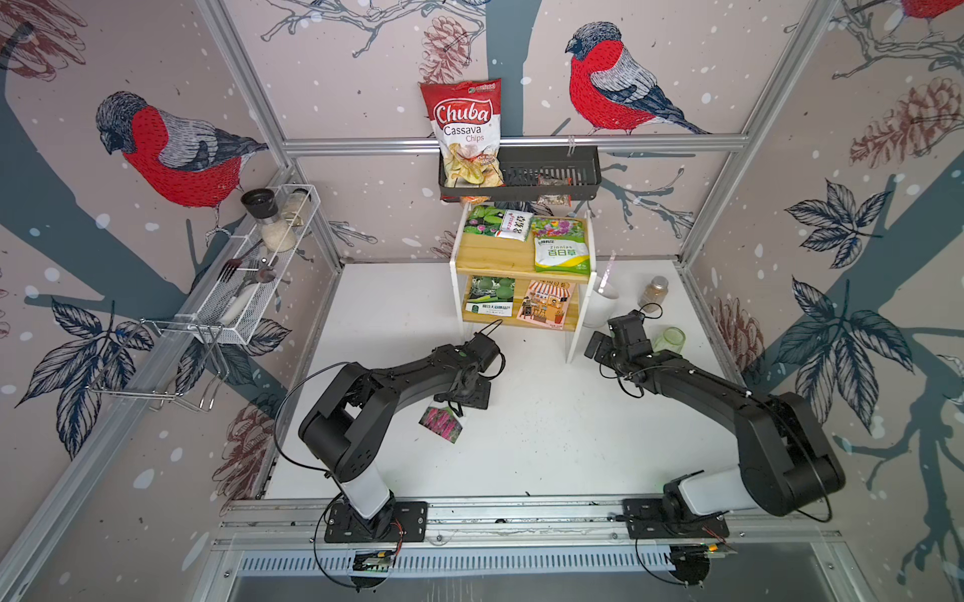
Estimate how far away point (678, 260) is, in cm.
126.7
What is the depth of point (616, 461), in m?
0.830
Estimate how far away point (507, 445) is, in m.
0.854
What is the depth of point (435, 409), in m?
0.904
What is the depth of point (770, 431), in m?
0.446
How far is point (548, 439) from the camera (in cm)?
86.3
